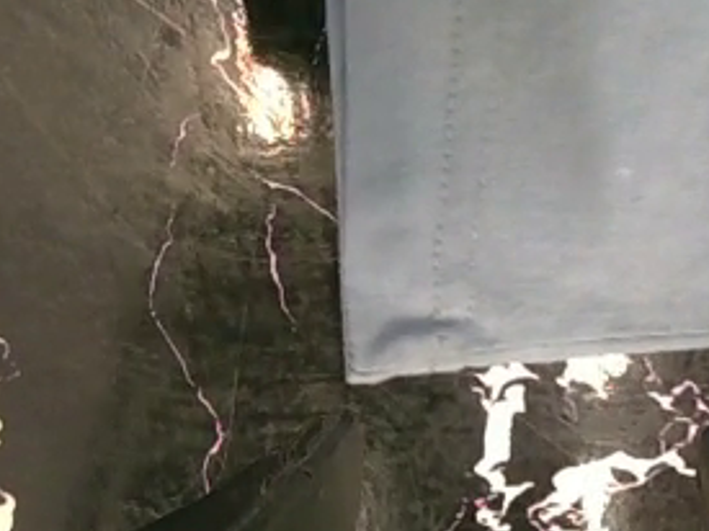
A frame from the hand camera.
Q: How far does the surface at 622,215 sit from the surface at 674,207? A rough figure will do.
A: 9mm
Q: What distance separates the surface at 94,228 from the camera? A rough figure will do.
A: 184mm
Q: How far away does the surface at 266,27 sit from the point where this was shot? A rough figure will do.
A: 158mm
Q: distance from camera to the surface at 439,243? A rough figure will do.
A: 178mm
